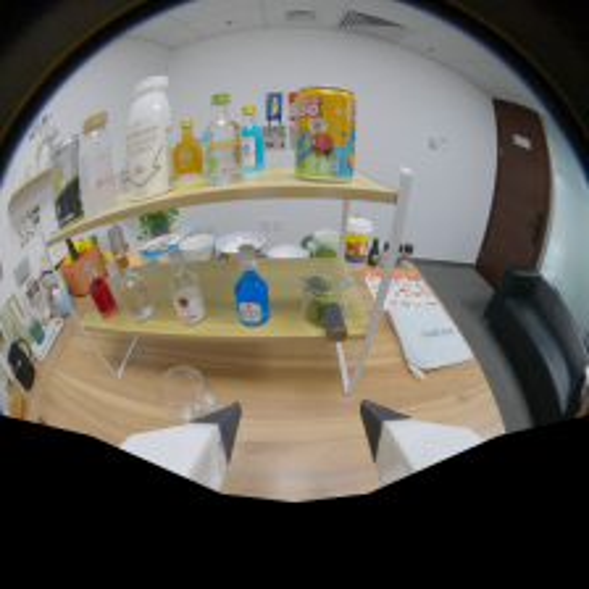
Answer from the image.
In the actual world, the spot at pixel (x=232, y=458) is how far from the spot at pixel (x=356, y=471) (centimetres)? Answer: around 18.6cm
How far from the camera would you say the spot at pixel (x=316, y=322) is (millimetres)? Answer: around 280mm
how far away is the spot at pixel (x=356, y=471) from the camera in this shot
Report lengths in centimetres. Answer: around 25.5cm
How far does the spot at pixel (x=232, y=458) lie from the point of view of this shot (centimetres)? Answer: around 27.3cm
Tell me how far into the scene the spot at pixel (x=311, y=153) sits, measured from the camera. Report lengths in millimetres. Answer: around 165mm
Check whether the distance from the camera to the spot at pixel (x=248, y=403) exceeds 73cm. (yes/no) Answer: no
